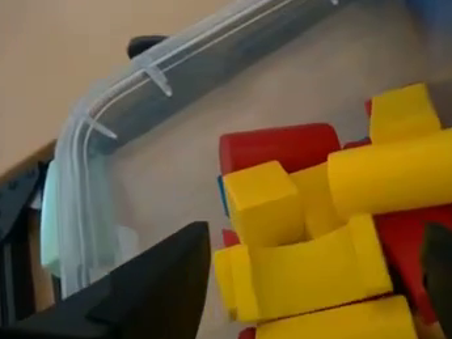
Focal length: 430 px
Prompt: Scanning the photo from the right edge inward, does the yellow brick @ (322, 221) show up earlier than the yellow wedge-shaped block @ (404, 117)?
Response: no

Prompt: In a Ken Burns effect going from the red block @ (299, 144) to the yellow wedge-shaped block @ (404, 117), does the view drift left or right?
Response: right

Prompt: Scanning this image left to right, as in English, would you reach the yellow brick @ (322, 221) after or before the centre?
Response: after

